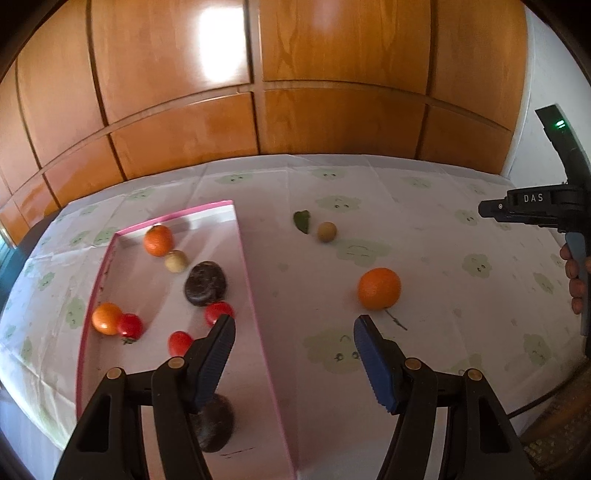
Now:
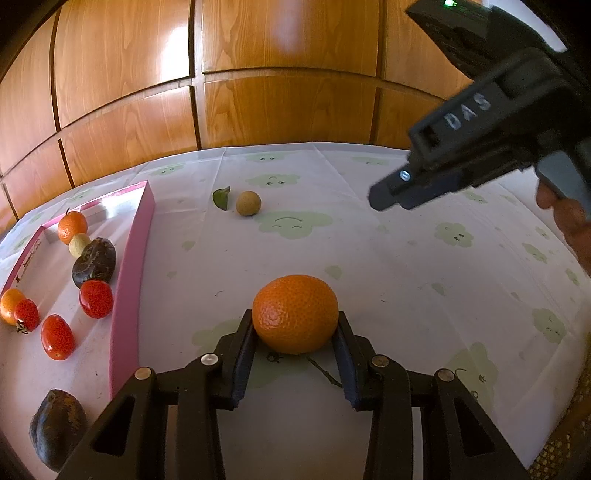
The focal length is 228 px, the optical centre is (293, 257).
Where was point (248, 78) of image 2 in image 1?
[307, 89]
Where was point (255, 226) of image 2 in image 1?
[333, 253]
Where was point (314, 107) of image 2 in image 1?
[368, 121]
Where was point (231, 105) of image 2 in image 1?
[291, 113]
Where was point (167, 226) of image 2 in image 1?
[258, 245]
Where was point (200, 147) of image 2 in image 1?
[260, 151]
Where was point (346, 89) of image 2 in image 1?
[397, 106]
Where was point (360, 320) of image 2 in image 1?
[406, 332]
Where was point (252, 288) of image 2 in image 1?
[339, 307]
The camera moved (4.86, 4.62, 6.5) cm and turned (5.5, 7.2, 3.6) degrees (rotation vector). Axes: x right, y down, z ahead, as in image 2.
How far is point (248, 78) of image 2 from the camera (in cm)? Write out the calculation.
Same point in image 1: (307, 89)
Lens distortion: too large to triangulate
Estimated depth ≈ 33.5 cm
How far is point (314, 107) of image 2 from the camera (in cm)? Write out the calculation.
Same point in image 1: (368, 121)
Lens distortion: too large to triangulate
Estimated depth ≈ 39.9 cm
